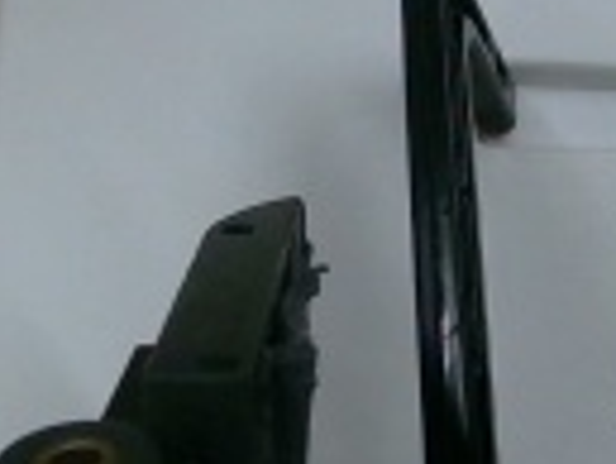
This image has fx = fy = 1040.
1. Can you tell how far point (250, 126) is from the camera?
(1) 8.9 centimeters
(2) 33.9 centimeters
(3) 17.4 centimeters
3
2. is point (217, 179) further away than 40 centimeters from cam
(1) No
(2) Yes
1
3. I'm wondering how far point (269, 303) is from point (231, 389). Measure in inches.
0.5 inches
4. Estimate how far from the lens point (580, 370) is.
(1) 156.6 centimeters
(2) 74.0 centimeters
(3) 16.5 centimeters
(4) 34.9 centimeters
3
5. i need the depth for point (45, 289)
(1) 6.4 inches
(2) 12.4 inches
1
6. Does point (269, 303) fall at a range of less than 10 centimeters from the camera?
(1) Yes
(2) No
1
